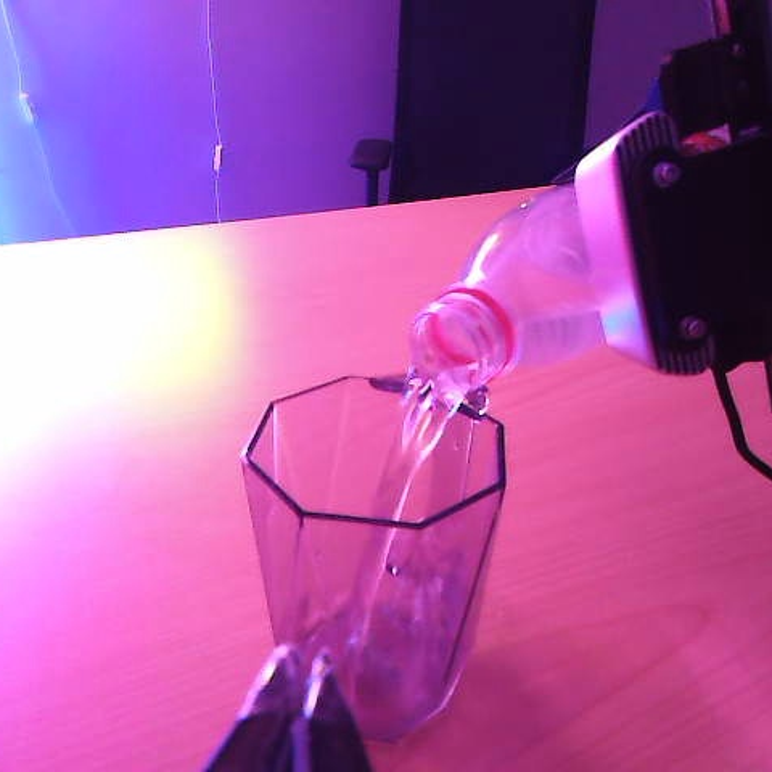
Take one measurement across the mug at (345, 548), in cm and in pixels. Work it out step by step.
Real span ≈ 7.4 cm
Opposite edges: (253, 528), (485, 580)
Span in the image = sqrt((485 - 253)^2 + (580 - 528)^2) = 238 px
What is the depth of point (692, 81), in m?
0.254
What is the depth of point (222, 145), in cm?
180.1
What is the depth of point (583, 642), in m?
0.288
